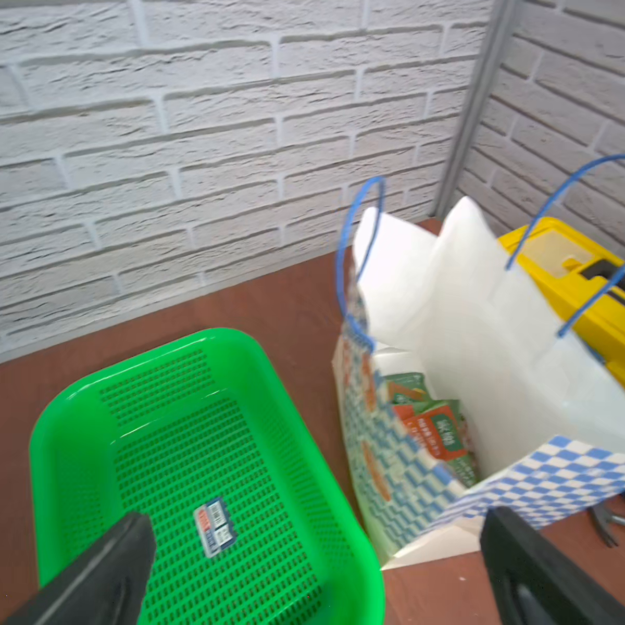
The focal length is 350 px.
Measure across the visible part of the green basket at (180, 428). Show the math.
Actual size ≈ 30.0 cm
Edge pixels: (32, 477), (332, 476)
Size in the image = √((332 − 32)² + (477 − 476)²) = 300 px
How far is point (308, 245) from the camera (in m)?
0.745
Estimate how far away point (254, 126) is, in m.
0.541
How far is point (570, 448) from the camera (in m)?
0.214
